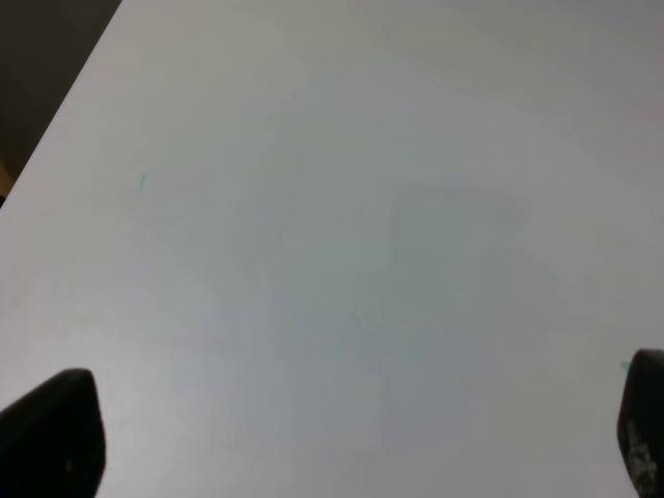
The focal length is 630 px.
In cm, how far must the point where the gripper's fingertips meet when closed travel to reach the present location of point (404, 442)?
24.5

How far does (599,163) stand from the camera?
0.49 metres

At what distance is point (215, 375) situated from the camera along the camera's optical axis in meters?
0.37

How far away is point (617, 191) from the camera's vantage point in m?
0.47

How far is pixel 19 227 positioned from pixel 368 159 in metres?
0.25

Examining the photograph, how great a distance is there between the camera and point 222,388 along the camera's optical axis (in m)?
0.36

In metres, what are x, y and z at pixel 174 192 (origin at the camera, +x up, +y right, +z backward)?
(0.042, -0.114, -0.444)

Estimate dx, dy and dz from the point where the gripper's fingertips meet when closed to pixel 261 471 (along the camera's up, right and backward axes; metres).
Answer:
(-0.087, -0.043, -0.215)

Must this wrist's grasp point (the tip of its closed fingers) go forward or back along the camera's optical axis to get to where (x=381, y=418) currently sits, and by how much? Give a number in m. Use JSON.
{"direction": "forward", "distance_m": 0.237}

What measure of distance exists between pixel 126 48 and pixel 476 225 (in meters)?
0.33

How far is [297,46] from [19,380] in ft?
1.14

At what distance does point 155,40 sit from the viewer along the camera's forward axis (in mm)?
540

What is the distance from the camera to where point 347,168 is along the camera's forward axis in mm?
468

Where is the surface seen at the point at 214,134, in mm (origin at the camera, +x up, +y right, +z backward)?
(89, -93, -479)

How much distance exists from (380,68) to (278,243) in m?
0.20

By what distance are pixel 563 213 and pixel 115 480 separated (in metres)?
0.41

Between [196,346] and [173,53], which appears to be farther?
[173,53]

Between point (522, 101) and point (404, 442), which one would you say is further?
point (522, 101)

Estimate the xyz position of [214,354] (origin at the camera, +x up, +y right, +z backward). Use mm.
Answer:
(-61, -73, -376)

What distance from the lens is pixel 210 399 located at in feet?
1.18

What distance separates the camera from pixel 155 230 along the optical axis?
42.4 centimetres

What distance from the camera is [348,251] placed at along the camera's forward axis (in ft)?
1.40

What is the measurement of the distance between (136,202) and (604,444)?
15.24 inches

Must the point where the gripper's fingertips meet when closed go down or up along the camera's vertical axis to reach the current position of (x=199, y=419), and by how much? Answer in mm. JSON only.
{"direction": "down", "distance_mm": 63}
